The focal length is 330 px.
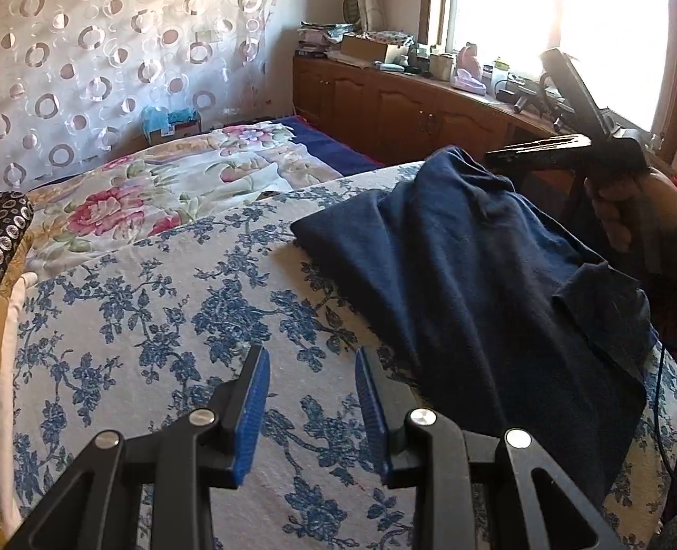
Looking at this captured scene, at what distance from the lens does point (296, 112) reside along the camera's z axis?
201.8 centimetres

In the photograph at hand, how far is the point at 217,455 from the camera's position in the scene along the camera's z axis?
0.219ft

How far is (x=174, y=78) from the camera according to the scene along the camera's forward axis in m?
1.391

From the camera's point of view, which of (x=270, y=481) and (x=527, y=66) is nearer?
(x=270, y=481)

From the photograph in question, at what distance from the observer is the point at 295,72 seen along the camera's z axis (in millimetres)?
1821

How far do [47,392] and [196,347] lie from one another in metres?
0.120

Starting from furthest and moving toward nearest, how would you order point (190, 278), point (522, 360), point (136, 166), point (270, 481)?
point (136, 166)
point (190, 278)
point (522, 360)
point (270, 481)

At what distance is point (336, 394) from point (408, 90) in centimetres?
147.1

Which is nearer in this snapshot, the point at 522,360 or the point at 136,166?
the point at 522,360

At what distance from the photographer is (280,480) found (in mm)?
139

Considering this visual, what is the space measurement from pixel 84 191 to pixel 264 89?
1.375 metres

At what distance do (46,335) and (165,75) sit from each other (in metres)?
1.799

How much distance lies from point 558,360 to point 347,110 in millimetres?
1779

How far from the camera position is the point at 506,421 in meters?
0.148

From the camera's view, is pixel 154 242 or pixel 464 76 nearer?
pixel 154 242

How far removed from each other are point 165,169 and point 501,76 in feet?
4.875

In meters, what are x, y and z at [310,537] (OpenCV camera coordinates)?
(-0.011, 0.126, 0.118)

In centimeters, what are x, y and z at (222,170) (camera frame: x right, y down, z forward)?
(-35.9, -32.7, 93.1)

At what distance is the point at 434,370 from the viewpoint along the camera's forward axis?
7.11 inches

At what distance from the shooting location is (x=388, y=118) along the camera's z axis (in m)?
1.455

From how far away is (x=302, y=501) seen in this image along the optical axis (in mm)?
132

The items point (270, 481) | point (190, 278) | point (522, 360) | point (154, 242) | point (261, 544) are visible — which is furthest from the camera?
point (154, 242)

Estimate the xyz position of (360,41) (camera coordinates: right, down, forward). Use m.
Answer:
(0.140, -1.235, 1.397)
